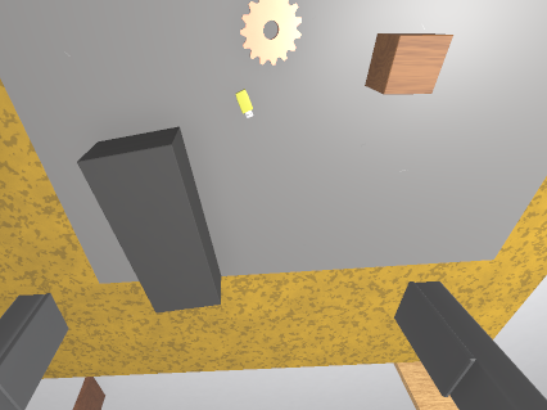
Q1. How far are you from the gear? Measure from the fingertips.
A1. about 28.7 cm

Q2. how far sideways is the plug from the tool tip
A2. right: 2.0 cm

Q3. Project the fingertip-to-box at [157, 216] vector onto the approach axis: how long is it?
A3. about 22.9 cm

